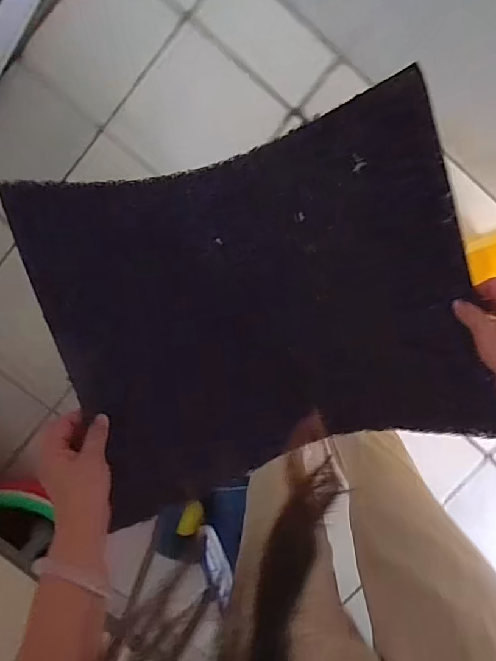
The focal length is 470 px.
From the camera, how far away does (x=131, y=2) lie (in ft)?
3.353

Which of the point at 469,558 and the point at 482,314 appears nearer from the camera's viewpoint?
the point at 482,314

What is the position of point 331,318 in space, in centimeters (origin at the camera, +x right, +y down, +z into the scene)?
(11.4, -1.6, 62.1)

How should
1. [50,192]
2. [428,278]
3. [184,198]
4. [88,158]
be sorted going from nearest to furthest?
1. [428,278]
2. [50,192]
3. [184,198]
4. [88,158]

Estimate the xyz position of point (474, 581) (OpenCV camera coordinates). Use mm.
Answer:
(244, 269, 504)

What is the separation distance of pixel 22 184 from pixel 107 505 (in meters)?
0.370

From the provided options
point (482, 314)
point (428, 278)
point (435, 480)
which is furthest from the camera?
point (435, 480)

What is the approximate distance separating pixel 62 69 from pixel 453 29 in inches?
32.95

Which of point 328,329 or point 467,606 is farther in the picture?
point 328,329

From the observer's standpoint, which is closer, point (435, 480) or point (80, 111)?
point (80, 111)

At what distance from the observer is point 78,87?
40.94 inches

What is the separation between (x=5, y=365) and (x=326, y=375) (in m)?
0.959

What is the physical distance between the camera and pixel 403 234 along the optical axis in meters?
0.514

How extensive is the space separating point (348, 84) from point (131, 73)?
20.16 inches

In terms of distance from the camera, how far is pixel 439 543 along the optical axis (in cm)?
54.6

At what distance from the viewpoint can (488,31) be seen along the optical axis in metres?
0.887

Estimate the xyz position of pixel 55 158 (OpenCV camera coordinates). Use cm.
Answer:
(-42.3, -38.1, 103.2)

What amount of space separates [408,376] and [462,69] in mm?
764

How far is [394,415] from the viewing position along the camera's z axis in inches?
22.59

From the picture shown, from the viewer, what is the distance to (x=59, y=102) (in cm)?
102.5

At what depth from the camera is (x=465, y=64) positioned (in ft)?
3.053

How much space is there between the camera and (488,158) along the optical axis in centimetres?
99.8

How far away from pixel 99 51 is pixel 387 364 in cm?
96.3
